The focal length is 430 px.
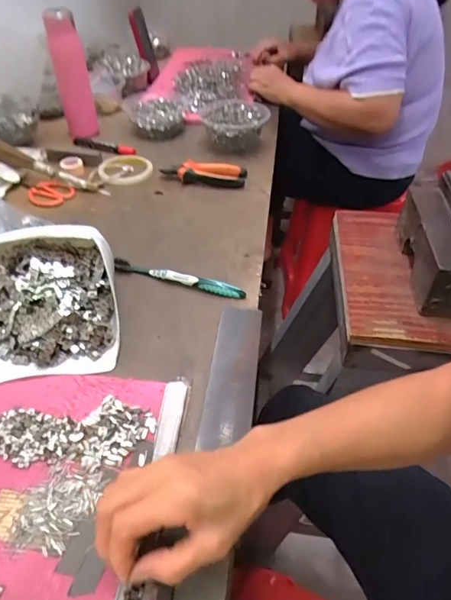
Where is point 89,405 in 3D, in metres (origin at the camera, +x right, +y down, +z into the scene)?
(-0.133, 0.103, 0.413)

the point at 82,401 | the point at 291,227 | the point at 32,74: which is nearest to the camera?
the point at 82,401

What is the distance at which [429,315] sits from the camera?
560mm

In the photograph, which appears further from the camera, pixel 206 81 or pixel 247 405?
pixel 206 81

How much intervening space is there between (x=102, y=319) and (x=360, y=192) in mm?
940

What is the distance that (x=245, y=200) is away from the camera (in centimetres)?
71.4

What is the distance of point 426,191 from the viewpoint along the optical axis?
665 millimetres

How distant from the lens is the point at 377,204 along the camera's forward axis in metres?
1.24

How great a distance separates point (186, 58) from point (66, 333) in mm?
1122

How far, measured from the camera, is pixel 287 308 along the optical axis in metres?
1.46

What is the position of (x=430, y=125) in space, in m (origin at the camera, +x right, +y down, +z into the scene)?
(0.491, -0.418, 1.035)

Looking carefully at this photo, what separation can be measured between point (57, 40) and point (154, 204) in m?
0.39

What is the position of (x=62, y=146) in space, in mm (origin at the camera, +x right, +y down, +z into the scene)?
(-332, -313, 871)

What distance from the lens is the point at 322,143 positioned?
1.13 meters

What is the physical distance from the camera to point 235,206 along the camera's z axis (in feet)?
2.28

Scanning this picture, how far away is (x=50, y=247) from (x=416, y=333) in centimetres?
46.3

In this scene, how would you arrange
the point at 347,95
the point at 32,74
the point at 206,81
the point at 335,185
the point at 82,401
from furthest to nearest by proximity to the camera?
the point at 335,185, the point at 206,81, the point at 347,95, the point at 32,74, the point at 82,401

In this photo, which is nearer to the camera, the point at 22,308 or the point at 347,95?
the point at 22,308

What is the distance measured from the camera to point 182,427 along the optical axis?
1.335ft

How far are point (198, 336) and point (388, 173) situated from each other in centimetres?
83.1

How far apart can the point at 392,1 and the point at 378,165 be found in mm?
356

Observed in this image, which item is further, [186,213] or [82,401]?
[186,213]

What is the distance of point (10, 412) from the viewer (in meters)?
0.40
